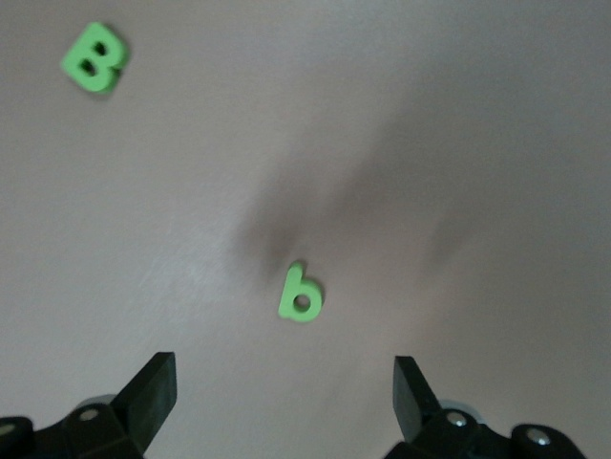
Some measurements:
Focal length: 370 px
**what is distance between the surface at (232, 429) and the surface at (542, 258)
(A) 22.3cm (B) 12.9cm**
A

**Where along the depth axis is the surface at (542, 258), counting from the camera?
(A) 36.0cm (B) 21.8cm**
B

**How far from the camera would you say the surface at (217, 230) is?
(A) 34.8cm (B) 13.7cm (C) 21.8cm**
C

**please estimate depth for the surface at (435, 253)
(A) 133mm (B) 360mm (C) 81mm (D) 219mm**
D

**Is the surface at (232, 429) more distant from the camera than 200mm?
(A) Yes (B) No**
A

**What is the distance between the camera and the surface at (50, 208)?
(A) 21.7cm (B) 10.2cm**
A

